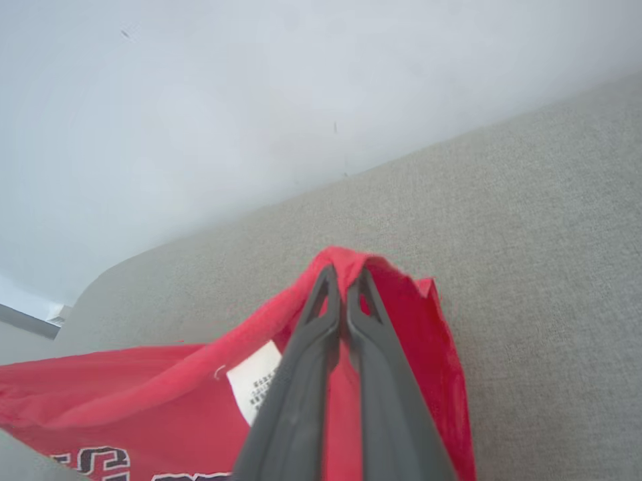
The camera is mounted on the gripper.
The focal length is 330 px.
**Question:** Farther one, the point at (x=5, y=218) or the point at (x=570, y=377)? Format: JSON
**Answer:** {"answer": "point at (x=5, y=218)"}

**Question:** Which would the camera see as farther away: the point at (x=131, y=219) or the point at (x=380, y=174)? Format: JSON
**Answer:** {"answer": "point at (x=131, y=219)"}

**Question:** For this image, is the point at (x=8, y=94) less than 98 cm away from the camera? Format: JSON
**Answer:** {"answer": true}

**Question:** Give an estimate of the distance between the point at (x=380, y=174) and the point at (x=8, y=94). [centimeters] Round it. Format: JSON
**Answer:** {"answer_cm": 61}

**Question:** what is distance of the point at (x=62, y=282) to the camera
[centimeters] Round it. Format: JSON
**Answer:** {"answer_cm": 97}

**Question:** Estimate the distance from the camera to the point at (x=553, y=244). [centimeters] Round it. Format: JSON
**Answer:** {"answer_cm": 22}

